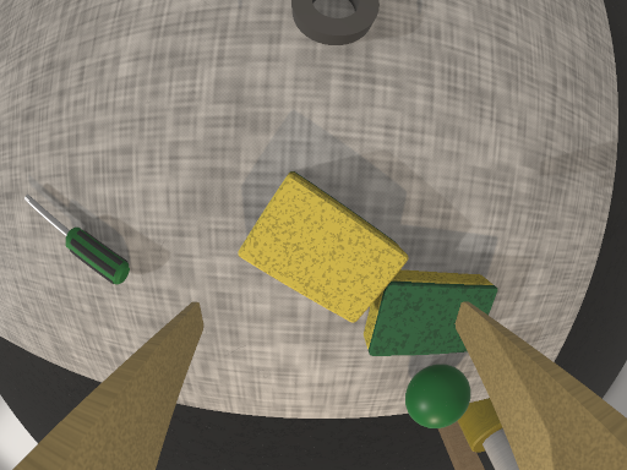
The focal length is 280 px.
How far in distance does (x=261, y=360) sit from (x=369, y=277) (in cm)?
13.7

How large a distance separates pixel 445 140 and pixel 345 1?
0.426 ft

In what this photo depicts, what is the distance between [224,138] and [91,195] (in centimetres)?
13.7

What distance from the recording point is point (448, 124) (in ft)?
0.606

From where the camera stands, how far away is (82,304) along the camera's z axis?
0.730ft

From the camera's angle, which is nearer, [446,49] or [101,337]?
[446,49]

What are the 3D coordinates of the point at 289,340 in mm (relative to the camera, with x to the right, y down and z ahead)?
(-21, 94, 235)

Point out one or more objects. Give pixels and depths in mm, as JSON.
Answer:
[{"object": "ball", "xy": [437, 395], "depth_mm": 200}, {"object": "sponge", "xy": [322, 249], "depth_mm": 177}, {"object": "screwdriver", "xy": [88, 249], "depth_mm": 184}]

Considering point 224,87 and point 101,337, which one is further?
point 101,337

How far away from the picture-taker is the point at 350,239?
0.576 feet

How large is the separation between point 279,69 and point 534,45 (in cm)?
23.7

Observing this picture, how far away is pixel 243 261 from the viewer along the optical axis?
0.695 feet

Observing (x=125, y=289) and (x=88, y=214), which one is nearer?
(x=88, y=214)

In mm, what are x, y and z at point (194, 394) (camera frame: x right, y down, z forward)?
(-133, 178, 258)

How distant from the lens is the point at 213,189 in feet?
0.639

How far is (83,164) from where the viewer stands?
0.182m

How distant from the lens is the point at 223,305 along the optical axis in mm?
223

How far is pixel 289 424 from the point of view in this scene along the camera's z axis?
1494mm
